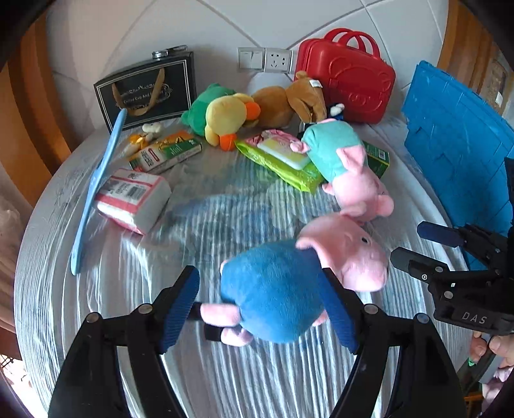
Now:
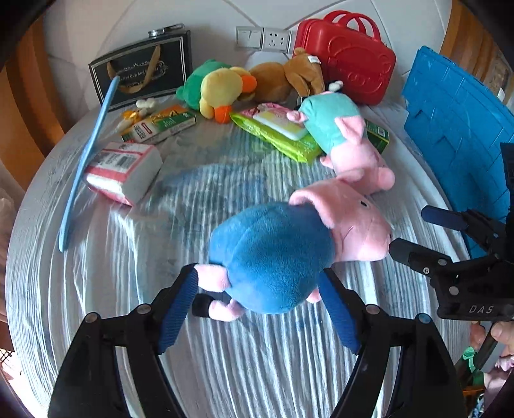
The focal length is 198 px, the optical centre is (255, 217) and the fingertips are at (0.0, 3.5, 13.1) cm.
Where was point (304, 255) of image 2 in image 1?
[308, 296]
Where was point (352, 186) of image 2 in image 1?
[353, 220]
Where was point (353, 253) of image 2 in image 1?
[353, 285]
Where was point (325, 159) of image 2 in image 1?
[327, 187]
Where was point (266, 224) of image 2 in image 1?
[275, 270]
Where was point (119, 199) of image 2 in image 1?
[131, 228]
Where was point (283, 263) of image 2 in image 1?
[290, 304]
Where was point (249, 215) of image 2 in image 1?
[259, 259]
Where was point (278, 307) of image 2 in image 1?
[283, 335]
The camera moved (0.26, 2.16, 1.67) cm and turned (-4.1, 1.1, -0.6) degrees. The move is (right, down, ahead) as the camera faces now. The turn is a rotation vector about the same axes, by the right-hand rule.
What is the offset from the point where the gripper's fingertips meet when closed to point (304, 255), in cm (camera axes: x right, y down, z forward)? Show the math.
Same point in image 1: (308, 296)
Lens distortion: too large to triangulate
Estimated depth: about 14.3 cm
Right of the camera: about 3.7 cm
Down from the camera: about 2.9 cm
Offset = (right, down, depth) - fingertips = (3.7, 2.9, 14.3) - (0.0, 3.5, 13.1) = (3.7, -0.6, 1.2) cm
Between the fingers? maybe
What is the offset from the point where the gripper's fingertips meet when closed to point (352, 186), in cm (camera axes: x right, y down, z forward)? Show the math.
Same point in image 1: (353, 220)
Lens distortion: too large to triangulate
Estimated depth: about 22.2 cm
Right of the camera: about 11.9 cm
Down from the camera: about -3.7 cm
Offset = (right, down, depth) - fingertips = (11.9, -3.7, 22.2) - (0.0, 3.5, 13.1) = (11.9, -7.2, 9.1) cm
Between the fingers? no
